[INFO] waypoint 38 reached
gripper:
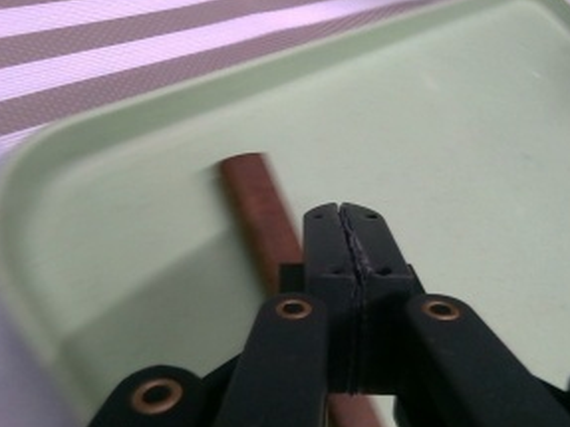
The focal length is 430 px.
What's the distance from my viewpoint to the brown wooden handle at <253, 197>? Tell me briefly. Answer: Roughly 13.2 centimetres from the viewpoint.
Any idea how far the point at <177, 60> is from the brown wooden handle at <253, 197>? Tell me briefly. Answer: roughly 6.6 centimetres
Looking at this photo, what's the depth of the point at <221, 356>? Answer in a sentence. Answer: The depth is 11.6 centimetres.
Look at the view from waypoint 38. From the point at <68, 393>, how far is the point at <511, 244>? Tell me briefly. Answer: About 16.6 centimetres, straight-line.
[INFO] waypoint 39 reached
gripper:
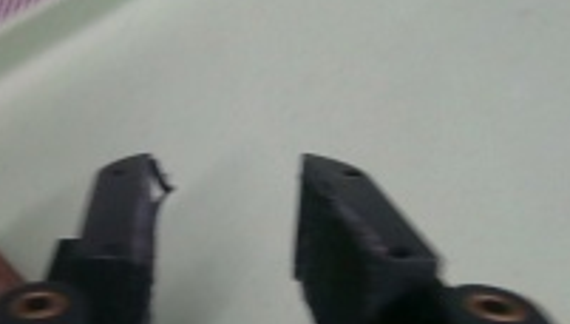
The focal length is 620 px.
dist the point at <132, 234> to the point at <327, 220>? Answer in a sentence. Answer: I'd say 2.8 centimetres.
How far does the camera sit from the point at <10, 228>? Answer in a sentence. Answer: The point at <10, 228> sits about 13.0 centimetres away.
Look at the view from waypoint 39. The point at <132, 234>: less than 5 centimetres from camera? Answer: nope
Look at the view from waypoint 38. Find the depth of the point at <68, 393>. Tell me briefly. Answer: Looks like 9.1 centimetres.
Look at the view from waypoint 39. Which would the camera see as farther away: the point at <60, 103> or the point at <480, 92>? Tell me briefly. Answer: the point at <480, 92>
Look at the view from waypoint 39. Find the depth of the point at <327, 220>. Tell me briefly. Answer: 9.1 centimetres, roughly.
